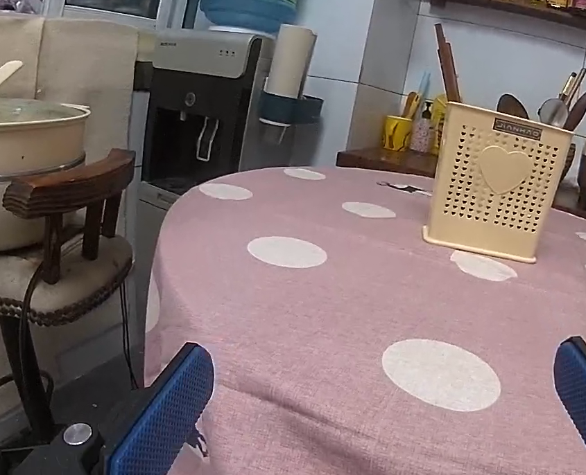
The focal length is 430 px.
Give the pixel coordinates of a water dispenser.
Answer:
(217, 104)

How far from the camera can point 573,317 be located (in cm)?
29.9

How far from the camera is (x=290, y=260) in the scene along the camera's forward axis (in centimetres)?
36.1

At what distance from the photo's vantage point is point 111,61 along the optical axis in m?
0.943

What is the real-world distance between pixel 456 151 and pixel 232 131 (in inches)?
25.28

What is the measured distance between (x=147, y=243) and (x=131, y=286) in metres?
0.178

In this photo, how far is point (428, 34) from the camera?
1291mm

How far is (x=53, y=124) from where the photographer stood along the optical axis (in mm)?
471

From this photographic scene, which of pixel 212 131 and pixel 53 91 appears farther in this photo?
pixel 212 131

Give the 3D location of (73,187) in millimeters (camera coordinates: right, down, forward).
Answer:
(-256, -53, 442)

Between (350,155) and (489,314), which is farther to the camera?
(350,155)

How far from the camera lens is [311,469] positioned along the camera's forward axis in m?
0.177

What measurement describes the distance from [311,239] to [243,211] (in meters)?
0.102

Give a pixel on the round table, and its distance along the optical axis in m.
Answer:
(356, 311), 0.287 m

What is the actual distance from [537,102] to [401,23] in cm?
51.7

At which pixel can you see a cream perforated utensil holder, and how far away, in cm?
(494,182), 40.5 cm

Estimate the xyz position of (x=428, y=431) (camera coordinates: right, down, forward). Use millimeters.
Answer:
(60, 93, 178)

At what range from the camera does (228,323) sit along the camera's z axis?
255 millimetres

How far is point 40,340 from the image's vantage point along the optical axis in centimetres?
94.2

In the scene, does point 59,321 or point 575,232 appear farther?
point 575,232

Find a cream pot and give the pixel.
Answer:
(2, 159)
